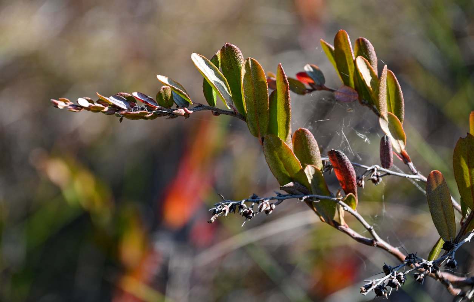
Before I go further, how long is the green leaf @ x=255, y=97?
1in

